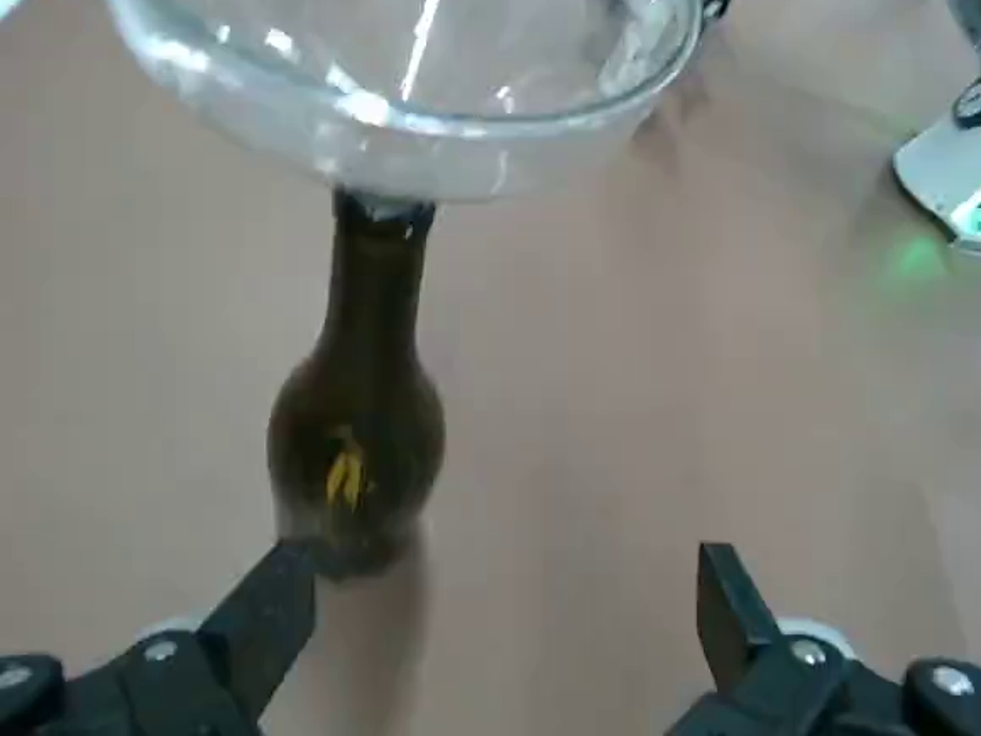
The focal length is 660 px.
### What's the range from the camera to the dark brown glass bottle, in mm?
About 259 mm

